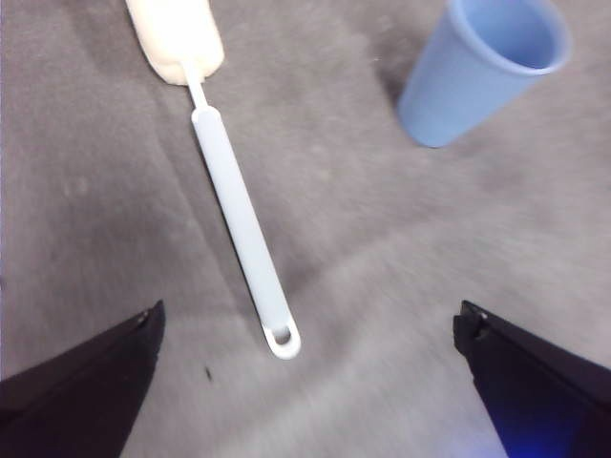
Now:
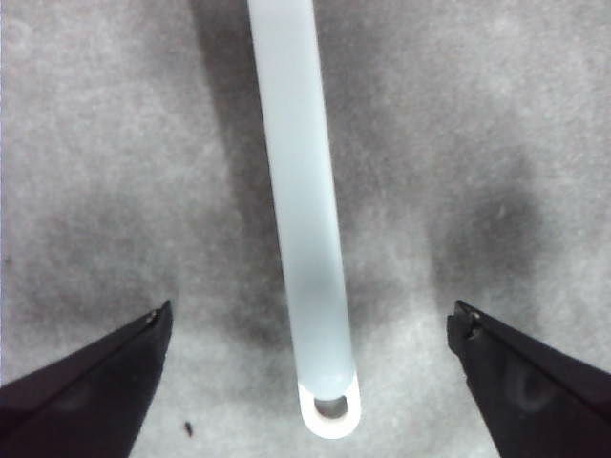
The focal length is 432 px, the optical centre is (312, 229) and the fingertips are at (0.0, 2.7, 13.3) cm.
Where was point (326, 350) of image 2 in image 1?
[273, 302]
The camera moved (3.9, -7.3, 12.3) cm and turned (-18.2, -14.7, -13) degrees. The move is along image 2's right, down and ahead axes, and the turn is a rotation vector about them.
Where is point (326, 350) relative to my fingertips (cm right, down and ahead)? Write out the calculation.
In image 1: (273, 302)
Lens distortion: small
With the camera's turn undone = (273, 302) rotated by (18.2, 14.7, 13) degrees = (385, 166)
Parallax in y = 166 - 350 = -184 px
Pixels from centre = 166 - 229 = -63 px
Depth = (focal length * move down - pixels from centre * move ahead) / parallax = (432 * (-7.3) - (-63) * 12.3) / (-184) = (-3153.6 - (-774.9)) / (-184) = -2378.7 / (-184) = 12.9 cm
Right of the camera = (x - centre x) * depth / focal length = (326 - 312) * 12.9 / 432 = 0.4 cm
Down from the camera = (y - centre y) * depth / focal length = (350 - 229) * 12.9 / 432 = 3.6 cm
Offset = (right, down, depth) - fingertips = (0.4, 3.6, 12.9) - (0.0, 2.7, 13.3) = (0.4, 0.9, -0.4) cm
Between the fingers? yes
